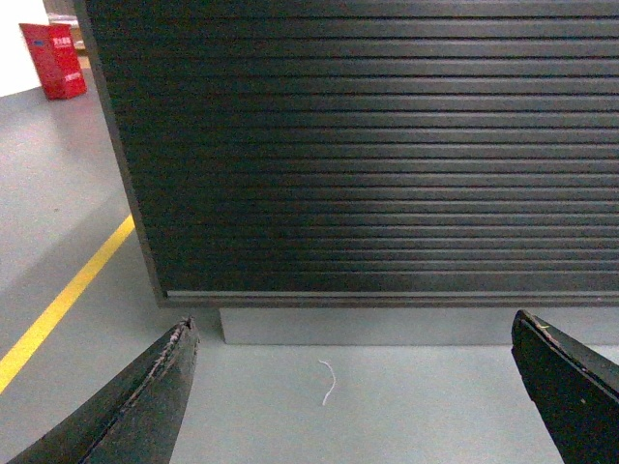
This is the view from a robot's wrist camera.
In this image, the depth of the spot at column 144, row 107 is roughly 53 centimetres.
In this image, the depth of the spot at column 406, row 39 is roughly 49 centimetres.
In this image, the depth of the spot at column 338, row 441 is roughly 65 centimetres.
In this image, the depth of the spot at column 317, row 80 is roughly 51 centimetres.
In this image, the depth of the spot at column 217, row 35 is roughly 49 centimetres.
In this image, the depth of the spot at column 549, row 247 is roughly 65 centimetres.
